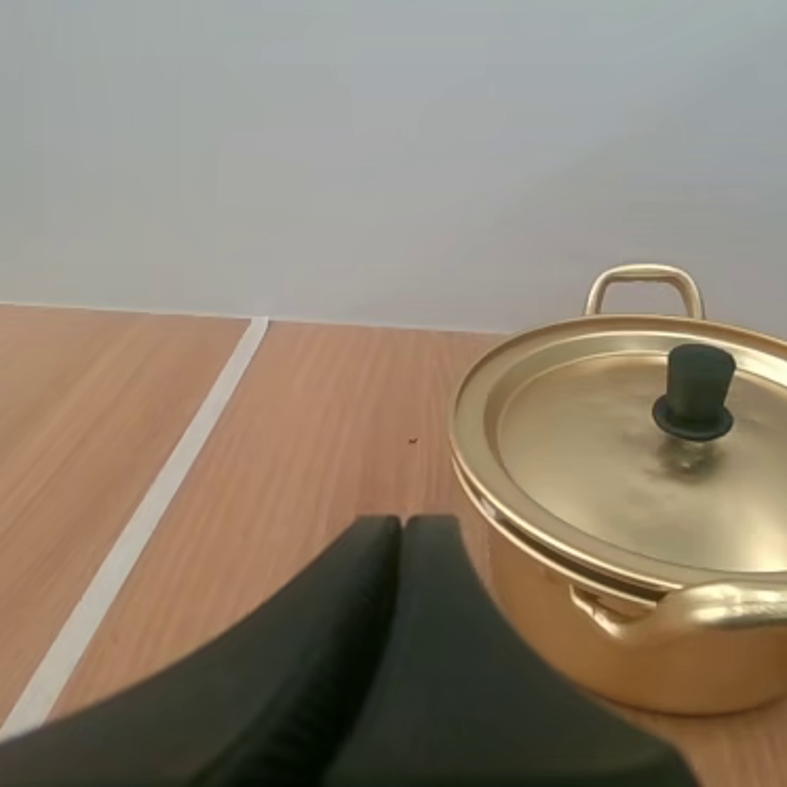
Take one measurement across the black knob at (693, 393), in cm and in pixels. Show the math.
True size ~ 3.3 cm
Edge pixels: (692, 440), (695, 345)
Size in pixels = sqrt((695 - 692)**2 + (440 - 345)**2) = 95 px
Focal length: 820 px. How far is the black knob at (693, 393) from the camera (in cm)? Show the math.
Distance = focal length * true size / size in pixels = 820 * 3.3 / 95 = 28.5 cm
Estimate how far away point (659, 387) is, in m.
0.325
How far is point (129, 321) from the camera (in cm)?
49.7
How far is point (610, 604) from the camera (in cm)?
24.0
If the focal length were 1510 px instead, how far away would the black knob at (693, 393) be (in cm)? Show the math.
Distance = focal length * true size / size in pixels = 1510 * 3.3 / 95 = 52.5 cm
